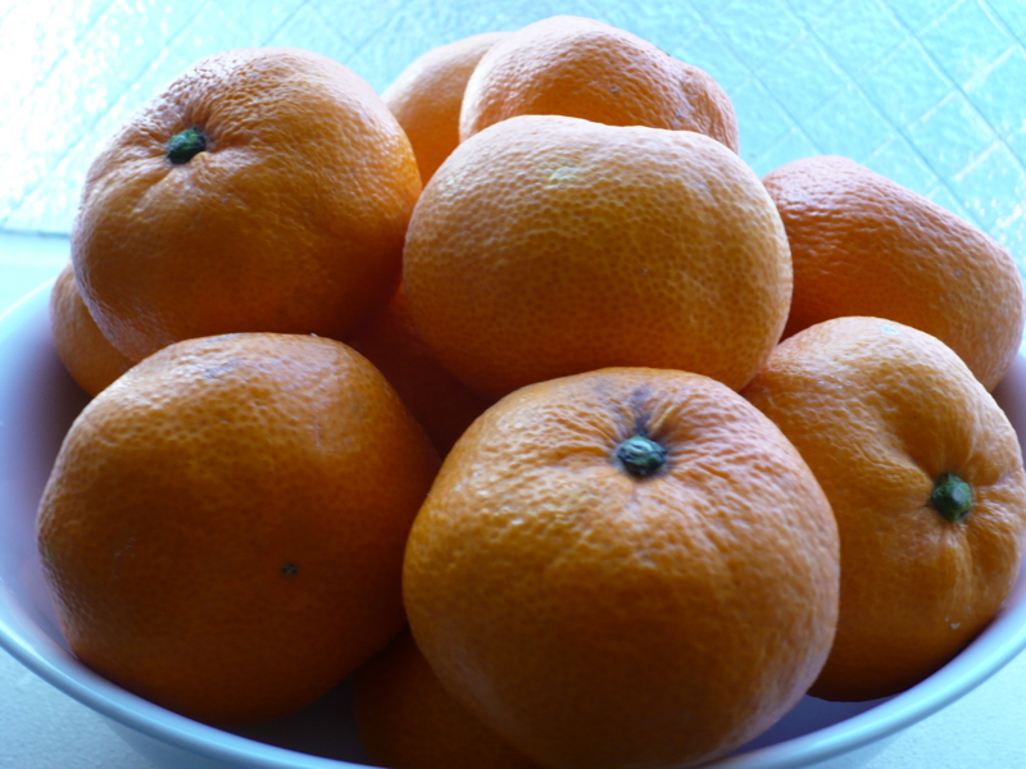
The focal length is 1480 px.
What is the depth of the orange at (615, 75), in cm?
34.2
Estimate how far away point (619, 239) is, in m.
0.248
